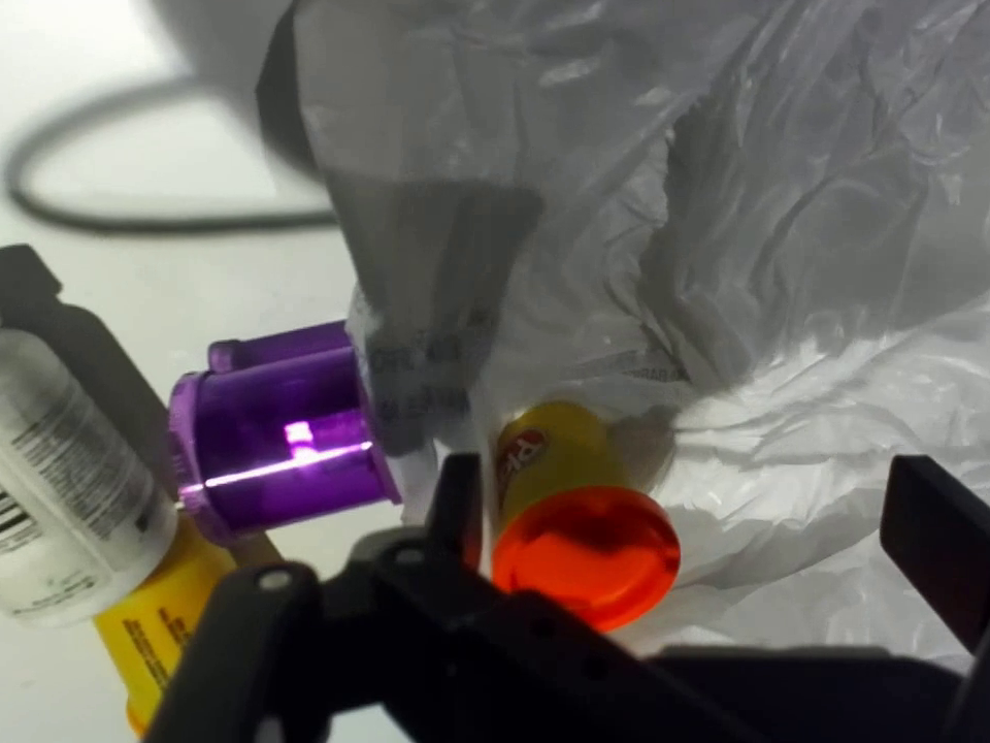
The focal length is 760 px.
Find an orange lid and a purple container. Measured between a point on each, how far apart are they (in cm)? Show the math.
Orange lid: at (591, 557), depth ≈ 20.0 cm
Purple container: at (284, 422), depth ≈ 18.6 cm
Offset across the image ≈ 8.5 cm
Depth offset = 20.0 - 18.6 = 1.4 cm
Straight-line distance = √(offset across the image² + depth offset²) = √(8.5² + 1.4²) = 8.6 cm
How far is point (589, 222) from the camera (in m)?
0.21
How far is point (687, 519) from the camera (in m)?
0.27
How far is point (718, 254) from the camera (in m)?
0.22
